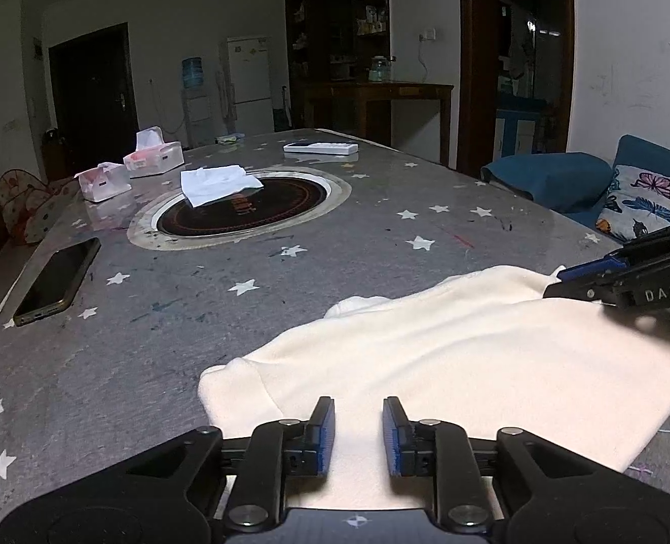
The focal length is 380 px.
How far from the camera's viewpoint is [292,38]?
4.25 m

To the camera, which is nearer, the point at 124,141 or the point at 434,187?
the point at 434,187

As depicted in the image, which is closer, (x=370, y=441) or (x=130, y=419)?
(x=370, y=441)

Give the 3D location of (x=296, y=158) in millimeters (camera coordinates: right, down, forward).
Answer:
(-78, -225, 718)

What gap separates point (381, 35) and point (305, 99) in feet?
3.38

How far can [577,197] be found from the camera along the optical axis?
123.5 centimetres

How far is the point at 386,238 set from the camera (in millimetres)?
364

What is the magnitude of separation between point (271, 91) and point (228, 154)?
162.29 inches

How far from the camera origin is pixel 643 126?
1.22 meters

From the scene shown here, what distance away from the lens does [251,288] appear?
299mm

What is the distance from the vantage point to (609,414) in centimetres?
13.6

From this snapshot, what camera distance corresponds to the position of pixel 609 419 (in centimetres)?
13.4

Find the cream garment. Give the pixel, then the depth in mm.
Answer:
(458, 345), 188 mm

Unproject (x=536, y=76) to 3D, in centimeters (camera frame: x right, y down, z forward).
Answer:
(202.3, -210.8, 311.4)

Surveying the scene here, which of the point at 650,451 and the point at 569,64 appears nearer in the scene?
the point at 650,451

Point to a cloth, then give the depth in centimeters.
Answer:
[217, 185], 58.2 centimeters

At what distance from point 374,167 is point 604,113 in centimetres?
162.0

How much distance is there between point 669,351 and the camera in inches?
6.19

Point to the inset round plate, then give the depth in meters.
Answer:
(245, 208), 0.486 meters

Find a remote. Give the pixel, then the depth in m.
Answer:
(321,148), 0.727 m

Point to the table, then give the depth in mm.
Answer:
(118, 365), 225 mm

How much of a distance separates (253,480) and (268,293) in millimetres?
225

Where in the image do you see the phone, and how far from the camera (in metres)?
(59, 281), 0.331 metres
